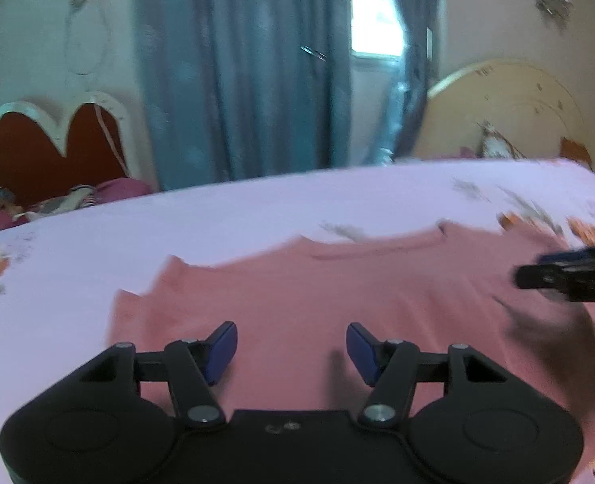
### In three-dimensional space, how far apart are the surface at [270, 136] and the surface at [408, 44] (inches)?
29.2 in

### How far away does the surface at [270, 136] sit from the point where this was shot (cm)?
119.2 cm

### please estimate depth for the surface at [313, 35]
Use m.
0.971 m

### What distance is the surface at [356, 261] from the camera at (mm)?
281 mm

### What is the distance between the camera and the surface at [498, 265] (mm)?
263 mm

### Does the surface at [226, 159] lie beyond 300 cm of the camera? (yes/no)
no

